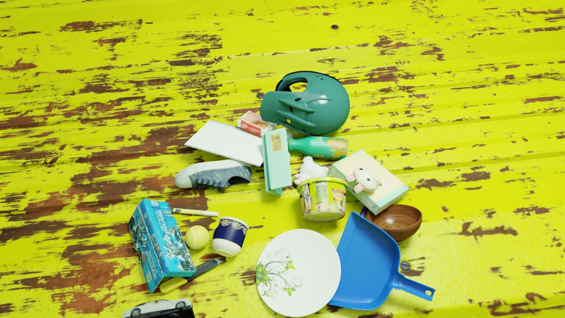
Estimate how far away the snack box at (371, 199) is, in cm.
119.9
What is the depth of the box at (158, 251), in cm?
110.9
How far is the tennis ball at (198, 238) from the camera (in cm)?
111.6
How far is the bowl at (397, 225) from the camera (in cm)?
111.8
